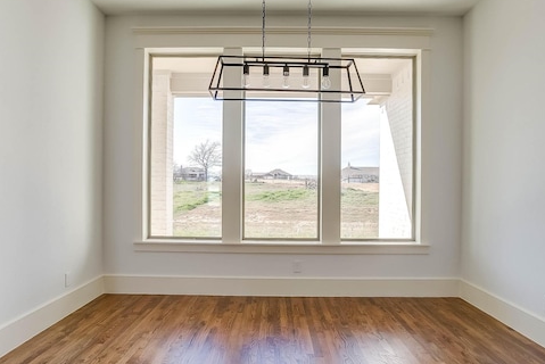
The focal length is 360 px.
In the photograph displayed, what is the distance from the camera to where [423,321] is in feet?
10.4

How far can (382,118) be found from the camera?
4.18 m

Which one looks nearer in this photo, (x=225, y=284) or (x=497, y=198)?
(x=497, y=198)

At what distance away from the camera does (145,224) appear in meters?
4.07

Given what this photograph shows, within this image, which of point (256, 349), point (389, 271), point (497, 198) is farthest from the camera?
point (389, 271)

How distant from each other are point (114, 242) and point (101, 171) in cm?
81

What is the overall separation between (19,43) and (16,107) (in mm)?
490

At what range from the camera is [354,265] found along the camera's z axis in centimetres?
393

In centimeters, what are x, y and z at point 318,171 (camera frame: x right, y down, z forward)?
(53, -12, 412)

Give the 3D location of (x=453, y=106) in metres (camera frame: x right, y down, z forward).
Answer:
(2.02, -0.84, 3.95)

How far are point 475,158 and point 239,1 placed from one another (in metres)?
2.94

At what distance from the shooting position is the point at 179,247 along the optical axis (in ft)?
13.0

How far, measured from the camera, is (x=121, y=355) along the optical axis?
2507 millimetres

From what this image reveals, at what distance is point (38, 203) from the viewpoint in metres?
2.95

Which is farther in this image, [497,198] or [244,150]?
[244,150]

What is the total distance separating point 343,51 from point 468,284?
2880mm

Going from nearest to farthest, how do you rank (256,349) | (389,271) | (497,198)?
(256,349) → (497,198) → (389,271)

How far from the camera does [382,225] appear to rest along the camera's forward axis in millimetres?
4103

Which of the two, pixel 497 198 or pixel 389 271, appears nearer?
pixel 497 198

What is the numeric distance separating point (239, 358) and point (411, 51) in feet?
11.8

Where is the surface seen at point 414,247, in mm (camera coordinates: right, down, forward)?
(1579, 726, 3908)

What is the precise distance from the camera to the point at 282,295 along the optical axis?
389cm

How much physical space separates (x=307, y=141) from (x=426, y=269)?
6.39ft
